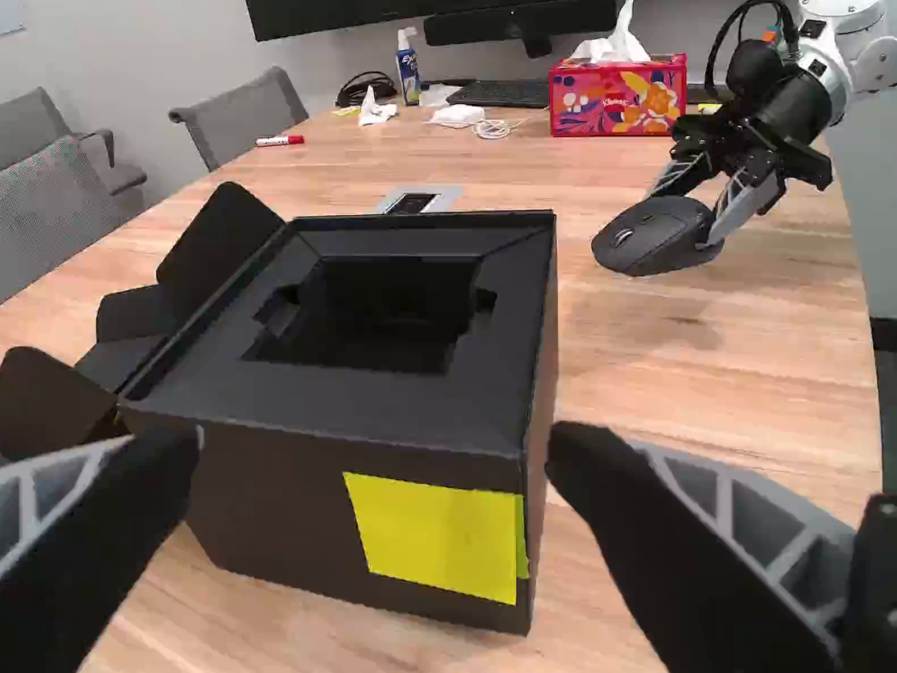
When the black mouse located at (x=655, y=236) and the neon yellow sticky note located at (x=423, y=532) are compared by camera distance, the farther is the black mouse.
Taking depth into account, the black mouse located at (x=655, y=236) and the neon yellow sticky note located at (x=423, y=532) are 293mm apart.
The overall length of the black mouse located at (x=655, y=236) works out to 92mm.
